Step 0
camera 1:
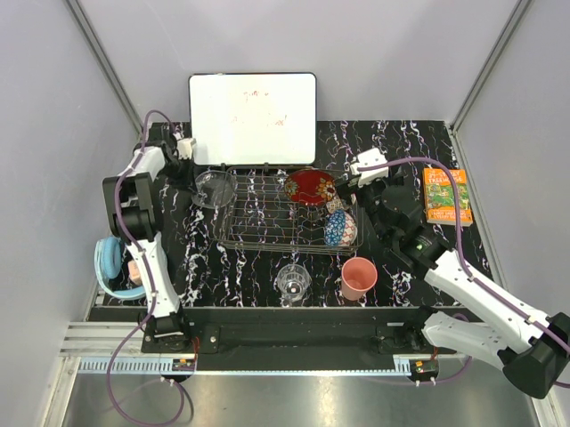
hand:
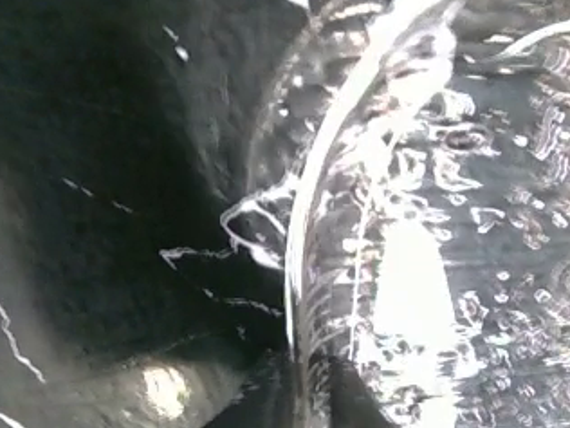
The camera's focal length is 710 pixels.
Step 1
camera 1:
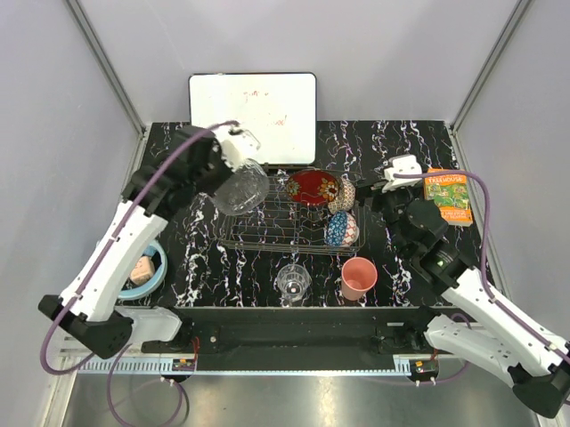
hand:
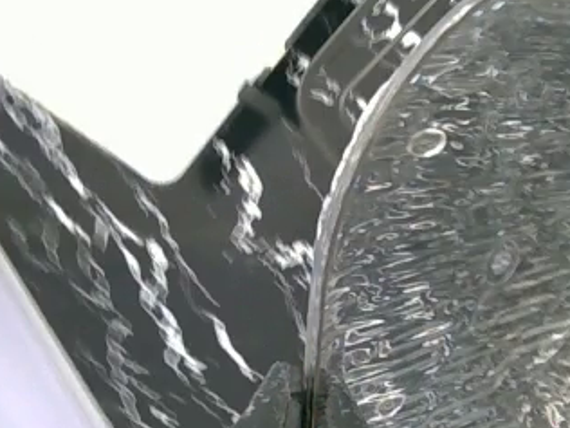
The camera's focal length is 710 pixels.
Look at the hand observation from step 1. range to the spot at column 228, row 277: 0.538 metres
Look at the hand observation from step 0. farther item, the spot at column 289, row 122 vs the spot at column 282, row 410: the spot at column 289, row 122
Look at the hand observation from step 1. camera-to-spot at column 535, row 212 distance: 0.154 metres
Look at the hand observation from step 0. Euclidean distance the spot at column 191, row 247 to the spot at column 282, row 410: 0.040 metres
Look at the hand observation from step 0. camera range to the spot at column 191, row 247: 0.138 metres
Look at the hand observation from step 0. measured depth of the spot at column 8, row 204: 0.128 metres
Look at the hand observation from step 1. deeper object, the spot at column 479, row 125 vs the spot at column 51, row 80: the spot at column 51, row 80
